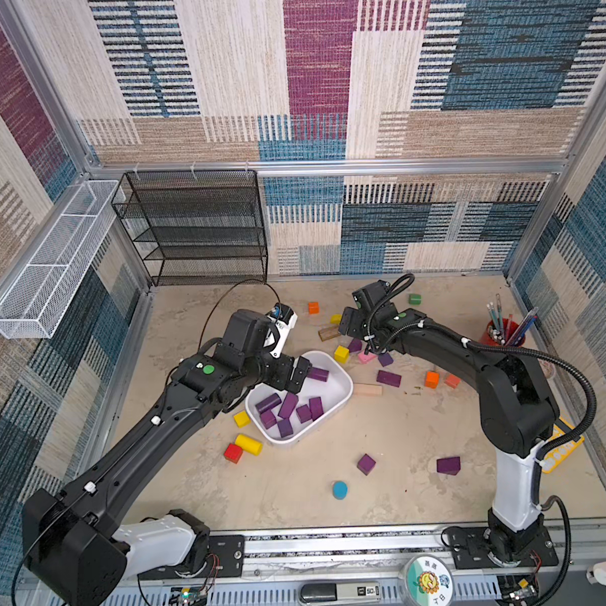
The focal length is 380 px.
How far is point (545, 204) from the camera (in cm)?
104.2
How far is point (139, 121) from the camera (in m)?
0.873
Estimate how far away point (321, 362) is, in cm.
97.2
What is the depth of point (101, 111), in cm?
85.6
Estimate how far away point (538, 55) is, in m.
0.786
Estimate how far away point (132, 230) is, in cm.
111.2
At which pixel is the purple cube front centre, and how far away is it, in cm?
(366, 464), 84.5 cm
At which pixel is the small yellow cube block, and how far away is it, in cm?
(243, 420), 88.0 cm
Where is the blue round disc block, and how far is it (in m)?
(340, 489), 0.815 m
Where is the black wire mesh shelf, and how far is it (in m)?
(171, 215), 1.080 m
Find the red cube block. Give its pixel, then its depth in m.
(233, 452), 0.871 m
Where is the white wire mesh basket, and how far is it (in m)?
(39, 298), 0.726 m
